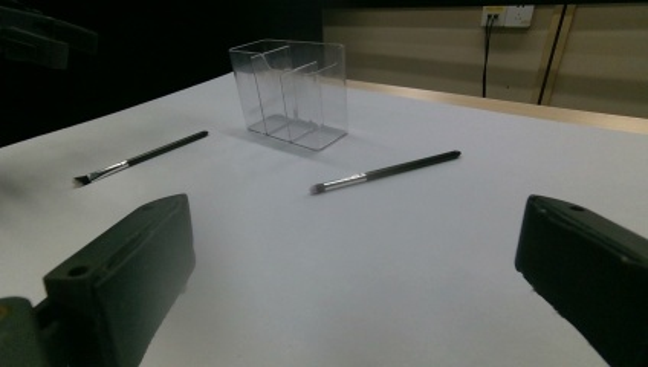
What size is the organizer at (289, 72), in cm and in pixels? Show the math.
True size ~ 12.4 cm
Edge pixels: (286, 40), (291, 143)
Size in pixels = sqrt((291 - 286)**2 + (143 - 40)**2) = 103 px
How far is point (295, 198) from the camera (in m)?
0.295
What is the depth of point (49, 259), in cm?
25.7
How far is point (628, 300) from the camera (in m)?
0.061
